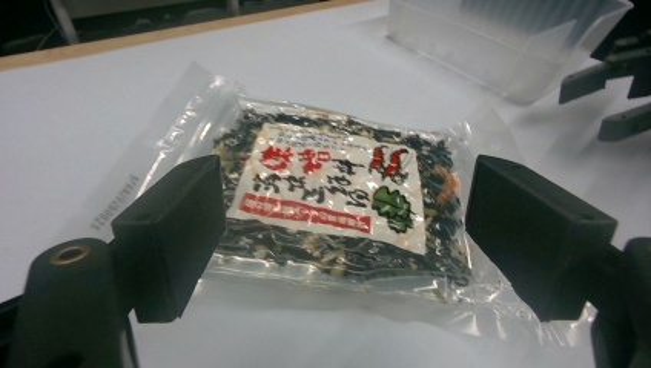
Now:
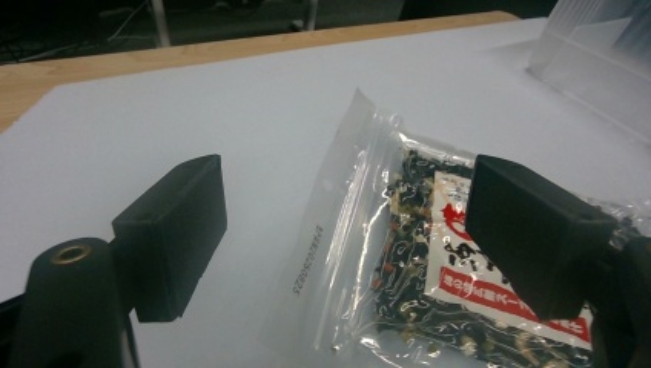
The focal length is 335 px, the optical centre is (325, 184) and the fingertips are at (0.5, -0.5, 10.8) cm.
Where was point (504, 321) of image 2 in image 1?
[295, 227]
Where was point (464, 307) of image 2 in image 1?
[259, 221]
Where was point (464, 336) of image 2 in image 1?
[258, 244]
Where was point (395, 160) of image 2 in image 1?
[229, 117]
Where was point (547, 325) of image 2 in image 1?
[333, 225]
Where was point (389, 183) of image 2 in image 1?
[216, 136]
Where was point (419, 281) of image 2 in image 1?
[224, 207]
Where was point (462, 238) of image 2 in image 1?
[274, 170]
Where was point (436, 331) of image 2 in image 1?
[234, 244]
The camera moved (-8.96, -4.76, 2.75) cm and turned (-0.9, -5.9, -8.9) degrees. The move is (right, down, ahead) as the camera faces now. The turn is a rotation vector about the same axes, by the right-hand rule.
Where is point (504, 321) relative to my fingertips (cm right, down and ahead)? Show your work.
Same point in image 1: (295, 227)
Lens distortion: small
Without the rotation = (295, 227) rotated by (0.9, 5.9, 8.9) degrees = (324, 219)
Parallax in x = 324 - 504 = -180 px
Pixels from centre = 324 - 325 = -1 px
Depth = (focal length * move right - pixels from centre * move ahead) / parallax = (335 * (-8.96) - (-1) * 2.75) / (-180) = (-3001.6 - (-2.75)) / (-180) = -2998.85 / (-180) = 16.7 cm
Right of the camera = (x - centre x) * depth / focal length = (504 - 325) * 16.7 / 335 = 8.9 cm
Down from the camera = (y - centre y) * depth / focal length = (321 - 184) * 16.7 / 335 = 6.8 cm
Offset = (right, down, depth) - fingertips = (8.9, 6.8, 16.7) - (0.5, -0.5, 10.8) = (8.4, 7.3, 5.9) cm
Is that point where the fingertips would close? no
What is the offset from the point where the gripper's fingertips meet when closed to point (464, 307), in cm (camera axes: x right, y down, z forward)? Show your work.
Same point in image 1: (259, 221)
Lens distortion: small
Without the rotation = (259, 221) rotated by (0.9, 5.9, 8.9) degrees = (290, 207)
Parallax in x = 290 - 464 = -174 px
Pixels from centre = 290 - 325 = -35 px
Depth = (focal length * move right - pixels from centre * move ahead) / parallax = (335 * (-8.96) - (-35) * 2.75) / (-174) = (-3001.6 - (-96.25)) / (-174) = -2905.35 / (-174) = 16.7 cm
Right of the camera = (x - centre x) * depth / focal length = (464 - 325) * 16.7 / 335 = 6.9 cm
Down from the camera = (y - centre y) * depth / focal length = (307 - 184) * 16.7 / 335 = 6.1 cm
Offset = (right, down, depth) - fingertips = (6.9, 6.1, 16.7) - (0.5, -0.5, 10.8) = (6.4, 6.6, 5.9) cm
Is that point where the fingertips would close? no
